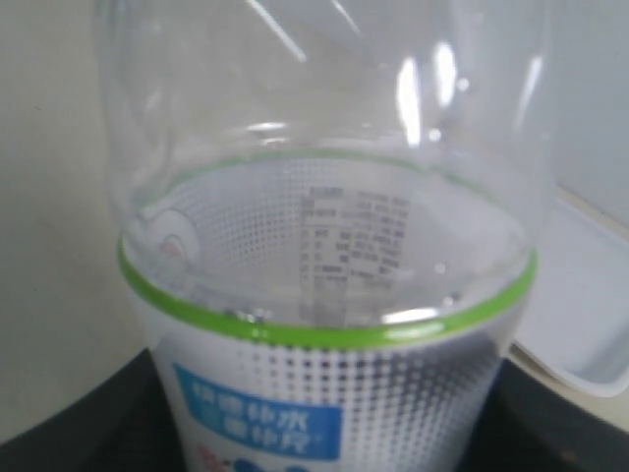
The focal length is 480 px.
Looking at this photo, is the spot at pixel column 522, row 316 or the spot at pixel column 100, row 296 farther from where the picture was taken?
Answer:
the spot at pixel column 522, row 316
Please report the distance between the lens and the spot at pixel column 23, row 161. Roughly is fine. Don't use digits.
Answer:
twenty-nine centimetres
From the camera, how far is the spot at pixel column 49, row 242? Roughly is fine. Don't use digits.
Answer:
twenty-four centimetres
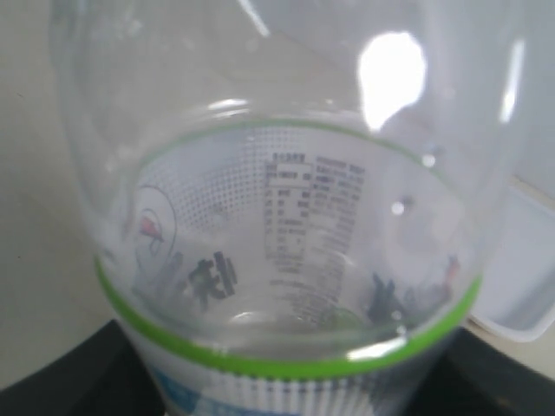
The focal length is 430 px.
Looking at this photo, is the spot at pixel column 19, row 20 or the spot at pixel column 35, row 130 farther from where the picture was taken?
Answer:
the spot at pixel column 19, row 20
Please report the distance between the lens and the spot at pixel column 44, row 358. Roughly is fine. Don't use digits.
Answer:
eighteen centimetres
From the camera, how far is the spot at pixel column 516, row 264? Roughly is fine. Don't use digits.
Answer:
thirty centimetres
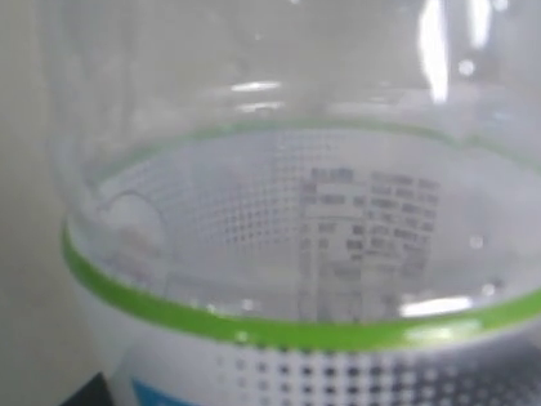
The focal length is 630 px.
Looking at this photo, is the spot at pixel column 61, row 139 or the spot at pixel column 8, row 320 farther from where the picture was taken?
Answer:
the spot at pixel column 61, row 139
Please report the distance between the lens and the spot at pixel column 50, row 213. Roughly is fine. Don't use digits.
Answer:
twenty-seven centimetres
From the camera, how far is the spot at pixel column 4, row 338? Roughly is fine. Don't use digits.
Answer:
twenty-two centimetres
